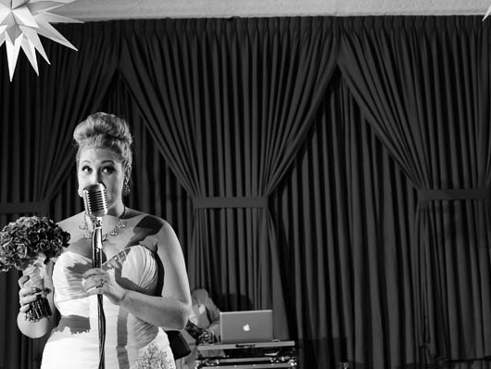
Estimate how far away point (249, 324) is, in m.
6.176
